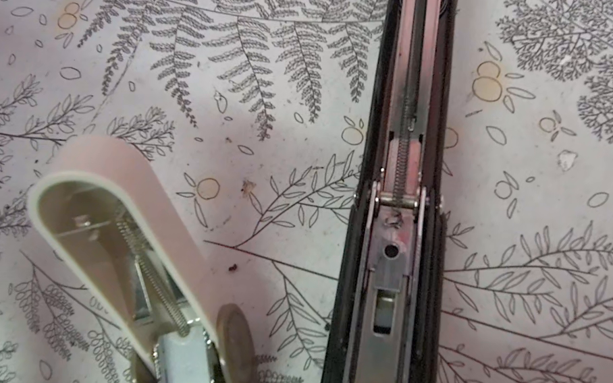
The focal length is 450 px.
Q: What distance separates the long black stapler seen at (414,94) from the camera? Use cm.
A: 13.8 cm.
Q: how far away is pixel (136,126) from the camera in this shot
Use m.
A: 0.188 m.
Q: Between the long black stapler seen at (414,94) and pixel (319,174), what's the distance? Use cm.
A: 4.5 cm.
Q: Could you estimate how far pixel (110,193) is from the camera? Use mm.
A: 100 mm.
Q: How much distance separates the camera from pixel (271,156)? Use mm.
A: 171 mm.
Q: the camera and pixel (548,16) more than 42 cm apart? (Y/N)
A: N.
